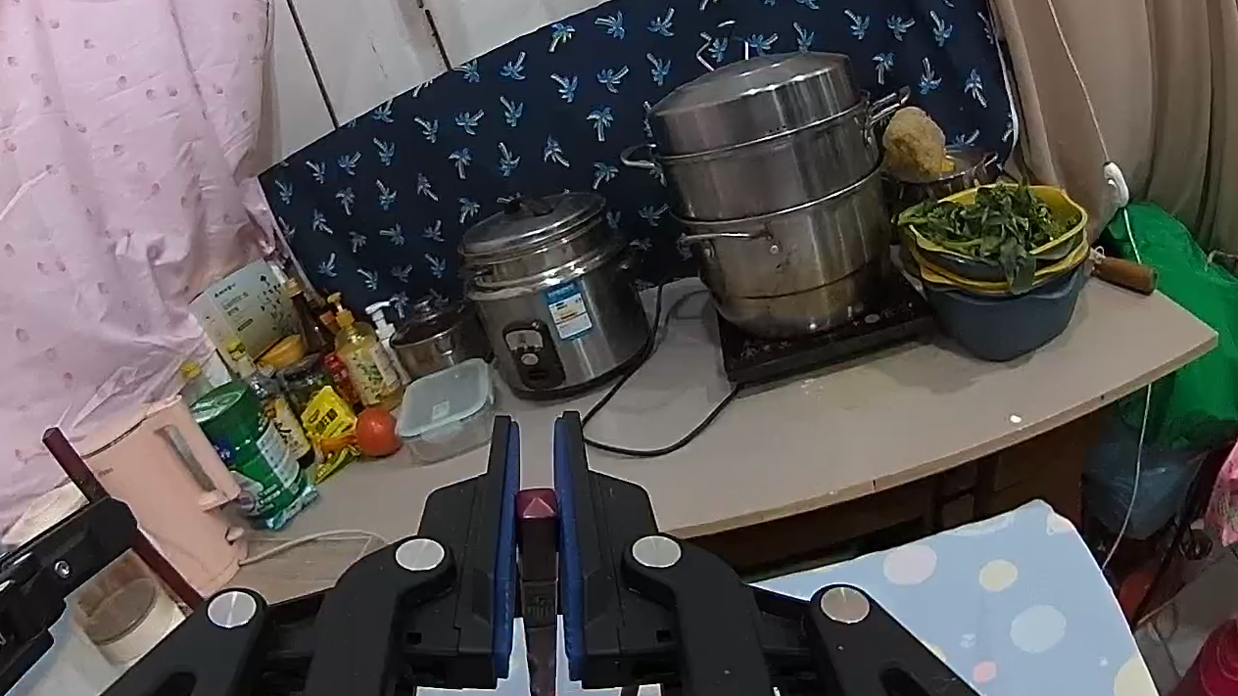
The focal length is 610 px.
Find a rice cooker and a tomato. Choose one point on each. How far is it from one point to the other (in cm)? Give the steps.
Rice cooker: pixel (547, 279), depth ~ 83.0 cm
Tomato: pixel (374, 425), depth ~ 91.1 cm
Gap across the image ~ 35.2 cm
Depth gap = 91.1 - 83.0 = 8.1 cm
Straight-line distance = sqrt(gap across the image**2 + depth gap**2) = sqrt(35.2**2 + 8.1**2) = 36.1 cm
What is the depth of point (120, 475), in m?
0.581
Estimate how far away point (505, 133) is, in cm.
105.2
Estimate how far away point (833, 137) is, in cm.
60.7
